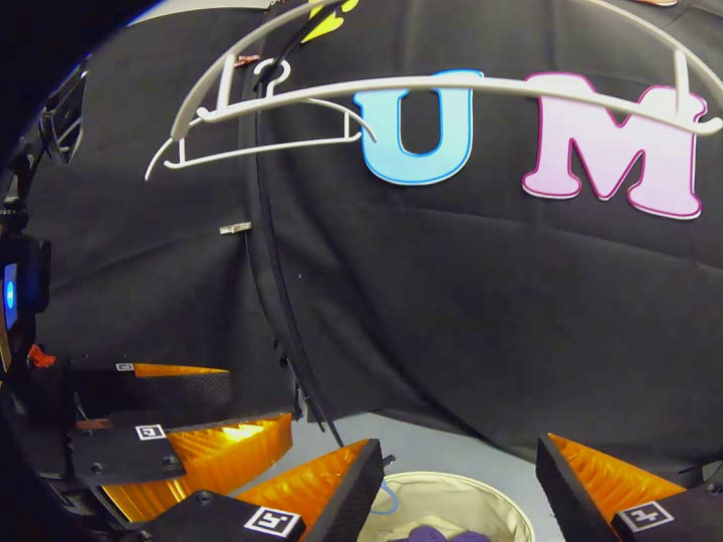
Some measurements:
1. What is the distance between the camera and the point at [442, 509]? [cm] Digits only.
49.8
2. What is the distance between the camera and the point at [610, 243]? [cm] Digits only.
41.8
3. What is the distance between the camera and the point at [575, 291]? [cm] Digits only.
48.6
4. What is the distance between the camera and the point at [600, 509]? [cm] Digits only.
4.6
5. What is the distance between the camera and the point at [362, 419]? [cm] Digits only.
108.9
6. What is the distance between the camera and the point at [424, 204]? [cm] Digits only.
64.1
